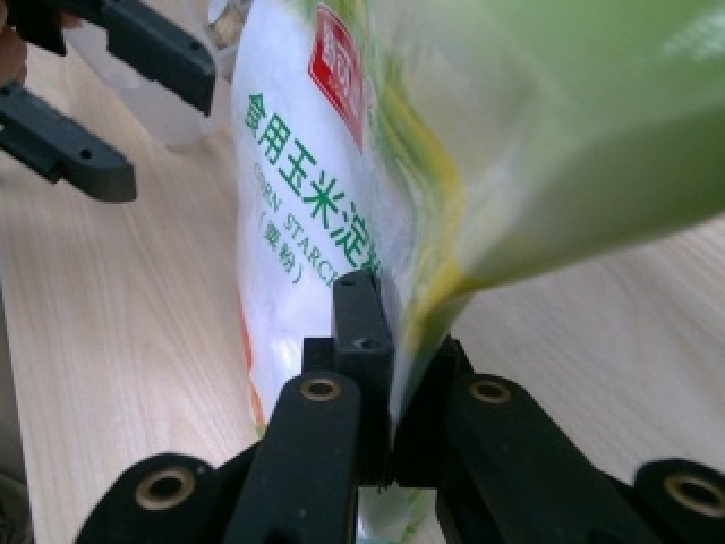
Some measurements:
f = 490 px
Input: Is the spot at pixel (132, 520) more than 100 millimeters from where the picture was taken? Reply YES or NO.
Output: NO
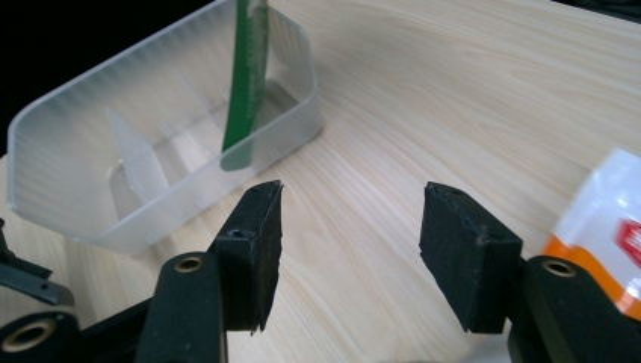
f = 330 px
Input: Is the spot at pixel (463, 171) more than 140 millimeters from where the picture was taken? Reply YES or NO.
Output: YES
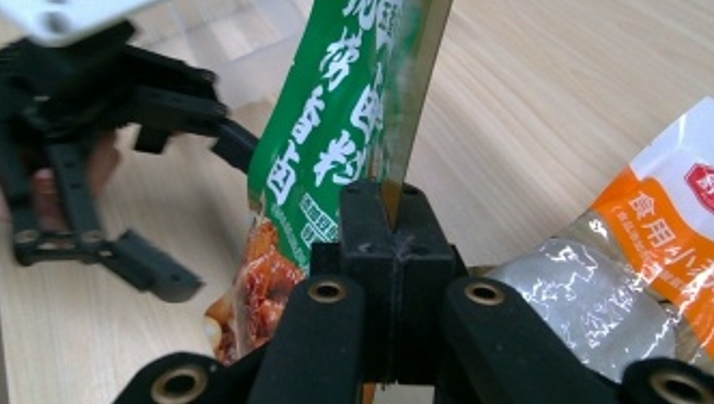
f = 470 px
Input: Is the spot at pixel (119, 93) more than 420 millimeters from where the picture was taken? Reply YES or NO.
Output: NO
